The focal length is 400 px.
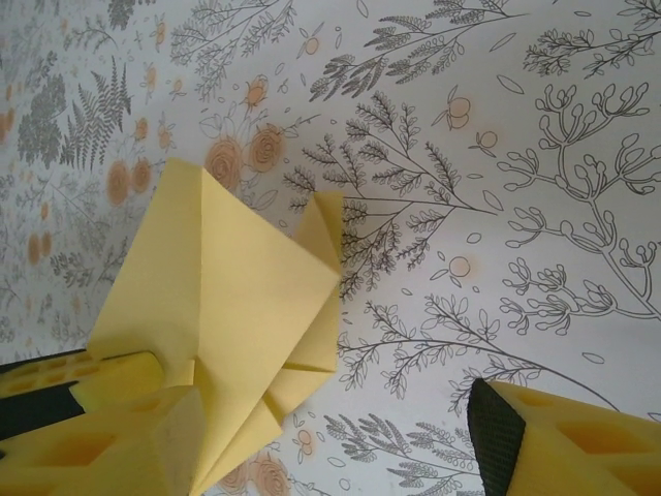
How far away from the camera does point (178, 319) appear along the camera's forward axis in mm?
189

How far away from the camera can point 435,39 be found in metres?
0.183

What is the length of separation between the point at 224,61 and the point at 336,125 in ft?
0.371

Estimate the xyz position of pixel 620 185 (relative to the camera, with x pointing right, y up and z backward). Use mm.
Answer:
(101, 22, -141)

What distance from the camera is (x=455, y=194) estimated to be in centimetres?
17.6

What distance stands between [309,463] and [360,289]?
0.340 ft

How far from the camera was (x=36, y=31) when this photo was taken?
0.490 m

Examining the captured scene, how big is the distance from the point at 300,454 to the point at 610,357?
165mm

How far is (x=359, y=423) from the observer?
0.668ft

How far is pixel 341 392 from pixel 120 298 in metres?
0.117

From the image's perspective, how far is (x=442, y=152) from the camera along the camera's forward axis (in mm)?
180

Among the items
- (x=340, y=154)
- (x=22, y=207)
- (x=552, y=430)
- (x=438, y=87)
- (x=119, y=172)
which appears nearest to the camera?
(x=552, y=430)

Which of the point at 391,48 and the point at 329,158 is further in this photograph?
the point at 329,158

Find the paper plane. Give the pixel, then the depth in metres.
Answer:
(222,279), 0.181 metres

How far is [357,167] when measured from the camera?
8.14 inches

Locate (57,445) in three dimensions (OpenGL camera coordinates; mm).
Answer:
(-46, -33, -66)

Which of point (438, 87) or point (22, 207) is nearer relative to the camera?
point (438, 87)

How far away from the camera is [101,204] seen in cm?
37.8
